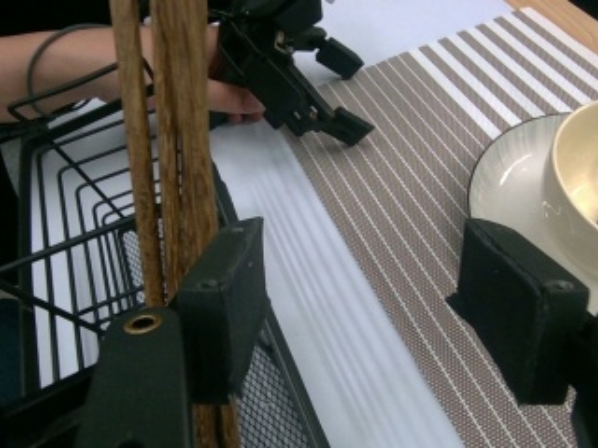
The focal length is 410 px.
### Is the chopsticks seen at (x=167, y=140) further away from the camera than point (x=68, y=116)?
no

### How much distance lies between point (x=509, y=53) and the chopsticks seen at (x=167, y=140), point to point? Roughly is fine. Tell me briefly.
~373 mm

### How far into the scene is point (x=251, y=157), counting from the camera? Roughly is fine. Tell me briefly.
350 mm.

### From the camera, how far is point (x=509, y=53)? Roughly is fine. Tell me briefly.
Roughly 376 mm from the viewpoint.

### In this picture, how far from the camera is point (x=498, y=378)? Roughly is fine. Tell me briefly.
Depth: 232 mm.

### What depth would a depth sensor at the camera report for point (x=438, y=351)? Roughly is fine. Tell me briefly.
I'd say 245 mm.

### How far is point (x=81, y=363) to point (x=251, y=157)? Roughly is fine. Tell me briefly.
Around 194 mm, point to point.

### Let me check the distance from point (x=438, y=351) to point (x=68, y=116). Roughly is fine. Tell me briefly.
roughly 352 mm

